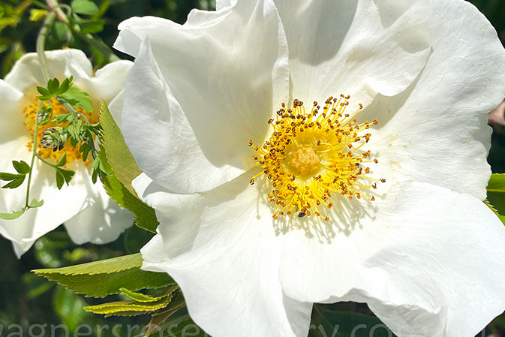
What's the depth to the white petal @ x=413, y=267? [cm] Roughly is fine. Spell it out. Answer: Fifteen centimetres.
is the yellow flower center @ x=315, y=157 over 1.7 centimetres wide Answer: Yes.
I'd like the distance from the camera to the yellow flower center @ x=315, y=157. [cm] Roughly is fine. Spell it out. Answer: Eighteen centimetres.
